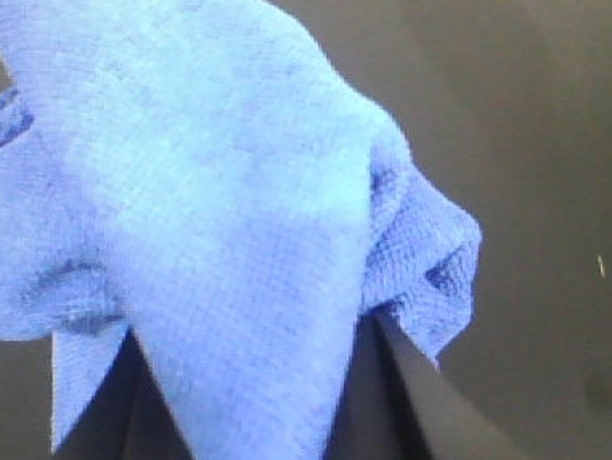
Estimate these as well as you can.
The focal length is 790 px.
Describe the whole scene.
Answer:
A crumpled light blue fabric fills much of the view, with folds sticking out on both sides. Dark, blurry shapes like gripper fingers are at the bottom edge. Behind it is a plain, dark grey-brown surface with a small pale mark on the right.
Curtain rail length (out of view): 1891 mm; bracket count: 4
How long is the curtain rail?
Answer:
1891 mm
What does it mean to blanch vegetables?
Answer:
Boil briefly, then cool in ice water
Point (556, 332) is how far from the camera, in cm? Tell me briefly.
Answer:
The depth is 38.7 cm.
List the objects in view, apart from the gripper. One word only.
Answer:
Cloth
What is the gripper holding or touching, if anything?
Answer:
It appears to be holding a bunched-up light blue cloth between its dark, blurry fingers.
